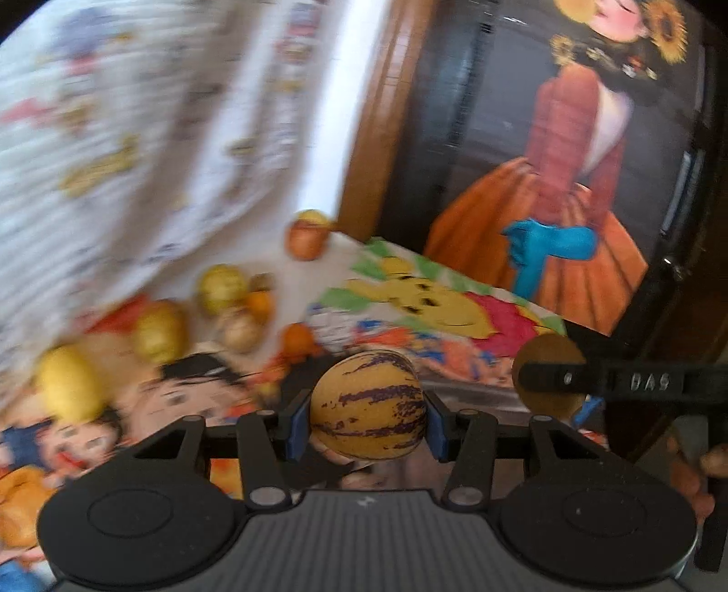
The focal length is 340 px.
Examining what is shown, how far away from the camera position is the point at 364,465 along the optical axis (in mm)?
229

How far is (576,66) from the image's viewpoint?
19.82 inches

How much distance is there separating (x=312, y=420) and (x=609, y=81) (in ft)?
3.004

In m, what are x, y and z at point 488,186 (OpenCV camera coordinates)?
(0.280, -0.291, 0.705)

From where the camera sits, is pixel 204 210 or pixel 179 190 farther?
pixel 204 210

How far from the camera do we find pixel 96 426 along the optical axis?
177mm

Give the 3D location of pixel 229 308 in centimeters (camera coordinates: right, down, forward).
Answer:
(-12.3, -0.4, 28.2)

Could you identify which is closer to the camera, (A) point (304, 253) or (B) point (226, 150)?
(B) point (226, 150)

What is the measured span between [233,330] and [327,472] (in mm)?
143

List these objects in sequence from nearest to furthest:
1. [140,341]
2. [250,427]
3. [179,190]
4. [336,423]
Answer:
[250,427] < [336,423] < [140,341] < [179,190]

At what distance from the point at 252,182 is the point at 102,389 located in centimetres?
27.9

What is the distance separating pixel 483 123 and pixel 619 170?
363mm

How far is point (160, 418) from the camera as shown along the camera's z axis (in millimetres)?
209

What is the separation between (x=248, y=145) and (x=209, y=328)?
0.651ft

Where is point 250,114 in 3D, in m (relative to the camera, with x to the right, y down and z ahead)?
(-0.123, -0.208, 0.292)

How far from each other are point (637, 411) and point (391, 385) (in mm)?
977

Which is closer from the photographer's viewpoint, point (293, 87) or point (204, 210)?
point (204, 210)

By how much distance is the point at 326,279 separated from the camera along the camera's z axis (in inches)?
18.33

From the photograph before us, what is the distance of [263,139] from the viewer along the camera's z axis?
338mm

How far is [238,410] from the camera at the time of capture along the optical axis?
0.787ft

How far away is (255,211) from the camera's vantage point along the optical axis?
45.4 cm

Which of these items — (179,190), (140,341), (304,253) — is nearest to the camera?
(140,341)

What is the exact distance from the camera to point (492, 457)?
72 mm
